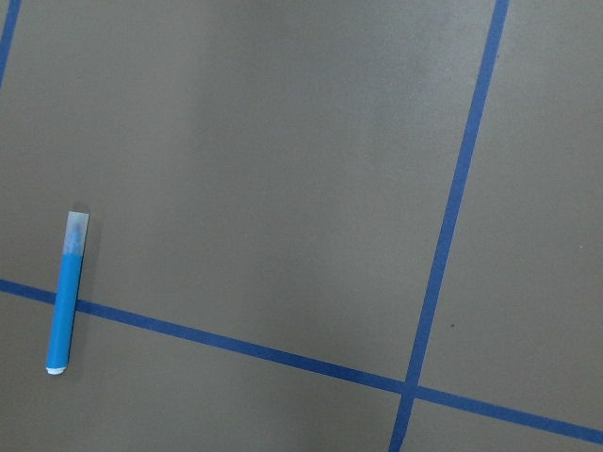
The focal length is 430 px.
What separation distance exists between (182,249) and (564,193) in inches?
12.08

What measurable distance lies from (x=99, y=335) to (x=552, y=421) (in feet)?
1.201

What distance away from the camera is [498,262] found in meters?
0.339

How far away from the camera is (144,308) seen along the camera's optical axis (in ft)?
1.174

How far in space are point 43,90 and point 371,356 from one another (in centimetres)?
35.3

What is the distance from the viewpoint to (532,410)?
13.14 inches

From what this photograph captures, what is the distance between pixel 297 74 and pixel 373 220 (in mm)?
134

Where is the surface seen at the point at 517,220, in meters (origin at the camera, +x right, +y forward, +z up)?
(0.169, 0.339, 0.003)

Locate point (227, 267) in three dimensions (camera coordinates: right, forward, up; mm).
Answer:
(-60, 354, -35)

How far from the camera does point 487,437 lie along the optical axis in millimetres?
336

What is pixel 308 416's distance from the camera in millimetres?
346

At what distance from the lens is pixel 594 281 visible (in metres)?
0.334

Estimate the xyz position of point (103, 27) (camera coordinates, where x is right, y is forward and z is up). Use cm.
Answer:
(-16.9, 36.9, 16.8)

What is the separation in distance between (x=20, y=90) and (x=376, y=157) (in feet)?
1.013

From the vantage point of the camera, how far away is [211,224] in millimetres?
356

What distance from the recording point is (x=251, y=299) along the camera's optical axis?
0.352 meters

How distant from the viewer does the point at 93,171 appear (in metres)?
0.365

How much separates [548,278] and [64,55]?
17.22 inches
